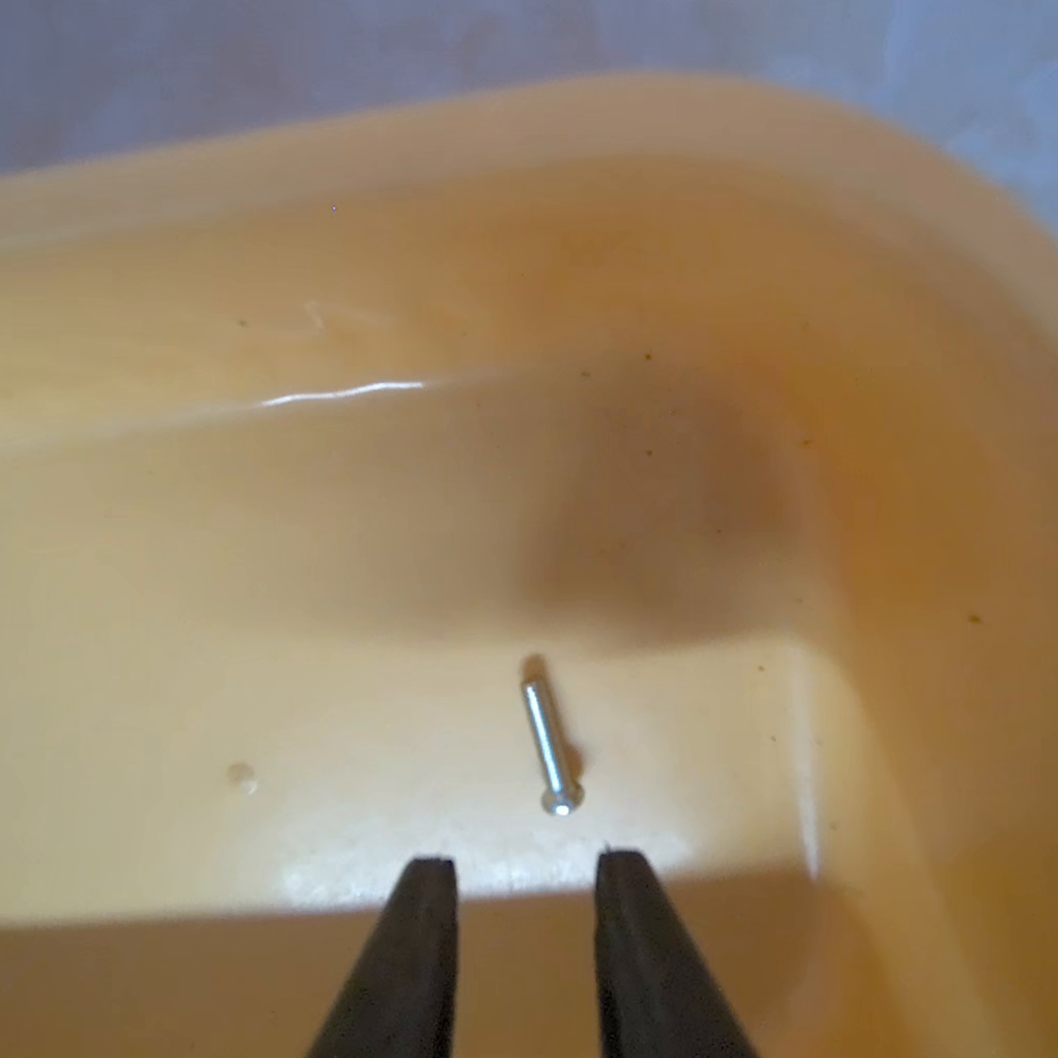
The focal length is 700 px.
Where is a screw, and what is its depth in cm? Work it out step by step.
Location: (561, 798)
Edges: (523, 673), (568, 815)
Size in the image = sqrt((568 - 523)^2 + (815 - 673)^2) = 149 px
Physical size ≈ 2.7 cm
Distance = focal length * physical size / size in the image = 700 * 2.7 / 149 = 12.7 cm
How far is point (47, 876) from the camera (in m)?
0.142
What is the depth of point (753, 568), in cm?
12.0
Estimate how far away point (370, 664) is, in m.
0.130
